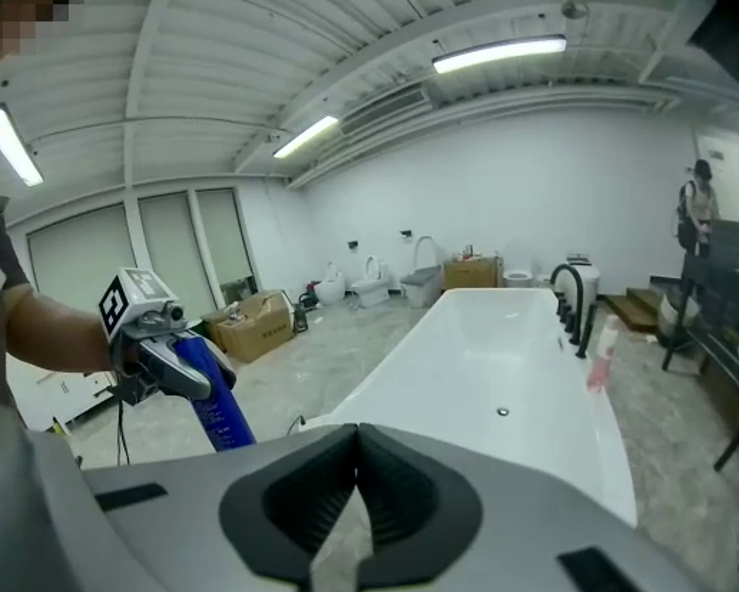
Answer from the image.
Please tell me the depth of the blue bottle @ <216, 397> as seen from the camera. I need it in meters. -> About 0.188 m from the camera.
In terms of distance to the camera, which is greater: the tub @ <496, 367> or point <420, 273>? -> Point <420, 273> is further away.
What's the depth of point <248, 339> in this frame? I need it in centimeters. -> Somewhere near 220.6 cm.
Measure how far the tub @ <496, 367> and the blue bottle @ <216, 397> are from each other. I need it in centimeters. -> roughly 152.7 cm
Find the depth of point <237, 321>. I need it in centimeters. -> Depth: 229.8 cm.
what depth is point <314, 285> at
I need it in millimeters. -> Around 4195 mm.
